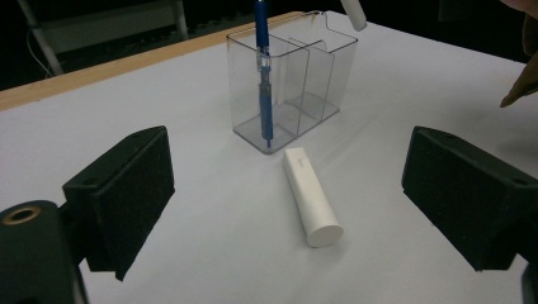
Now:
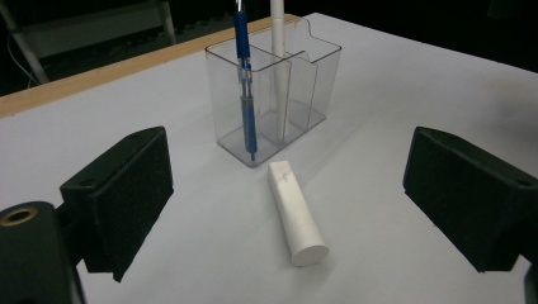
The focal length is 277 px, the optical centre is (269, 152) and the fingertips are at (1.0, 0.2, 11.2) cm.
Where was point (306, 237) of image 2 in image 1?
[321, 218]
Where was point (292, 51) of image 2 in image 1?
[310, 41]
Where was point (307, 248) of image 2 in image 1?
[322, 228]
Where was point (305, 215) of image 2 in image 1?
[320, 198]
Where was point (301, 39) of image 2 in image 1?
[318, 31]
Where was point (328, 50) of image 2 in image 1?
[345, 41]
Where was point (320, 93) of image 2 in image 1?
[335, 84]
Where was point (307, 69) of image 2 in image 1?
[324, 58]
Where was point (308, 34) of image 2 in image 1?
[325, 27]
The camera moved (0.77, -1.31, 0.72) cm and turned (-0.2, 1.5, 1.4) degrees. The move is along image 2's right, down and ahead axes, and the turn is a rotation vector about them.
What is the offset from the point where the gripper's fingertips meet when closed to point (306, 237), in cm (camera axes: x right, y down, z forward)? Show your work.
Match in image 1: (321, 218)
Lens distortion: small
Corrected for the turn = (321, 218) rotated by (0.2, -1.5, -1.4) degrees = (315, 215)
Shift in y = 215 - 237 = -22 px
Pixels from centre = 215 - 152 = 63 px
Depth = (focal length * move down - pixels from centre * move ahead) / shift = (277 * (-1.31) - 63 * 0.72) / (-22) = (-362.87 - 45.36) / (-22) = -408.23 / (-22) = 18.6 cm
Right of the camera = (x - centre x) * depth / focal length = (306 - 269) * 18.6 / 277 = 2.5 cm
Down from the camera = (y - centre y) * depth / focal length = (237 - 152) * 18.6 / 277 = 5.7 cm
Offset = (right, down, depth) - fingertips = (2.5, 5.7, 18.6) - (1.0, 0.2, 11.2) = (1.5, 5.5, 7.4) cm
Between the fingers? no
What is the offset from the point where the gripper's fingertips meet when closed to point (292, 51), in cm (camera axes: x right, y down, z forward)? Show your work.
Match in image 1: (310, 41)
Lens distortion: small, but there's too little parallax to triangulate reliably
Depth by eye: about 31.0 cm
Right of the camera = (x - centre x) * depth / focal length = (292 - 269) * 31.0 / 277 = 2.6 cm
Down from the camera = (y - centre y) * depth / focal length = (51 - 152) * 31.0 / 277 = -11.3 cm
Offset = (right, down, depth) - fingertips = (2.6, -11.3, 31.0) - (1.0, 0.2, 11.2) = (1.6, -11.5, 19.8) cm
Between the fingers? no
